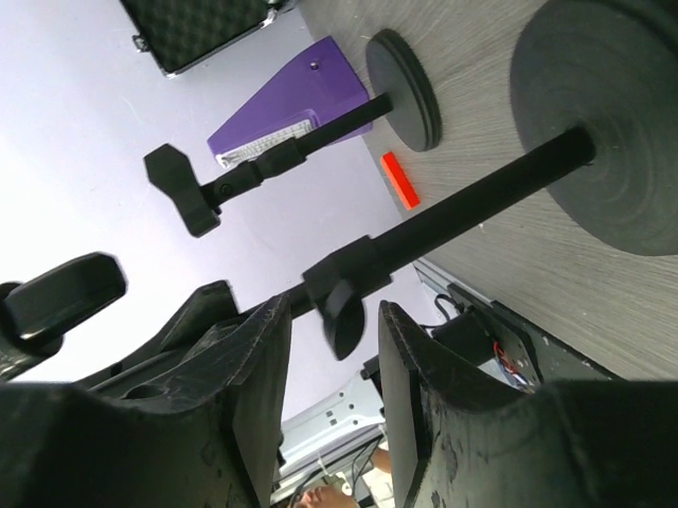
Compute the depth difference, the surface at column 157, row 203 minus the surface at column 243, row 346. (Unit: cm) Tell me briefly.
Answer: By about 64.5 cm.
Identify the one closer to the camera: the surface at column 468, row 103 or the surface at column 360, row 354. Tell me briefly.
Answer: The nearer one is the surface at column 468, row 103.
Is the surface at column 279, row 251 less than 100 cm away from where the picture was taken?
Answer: Yes.
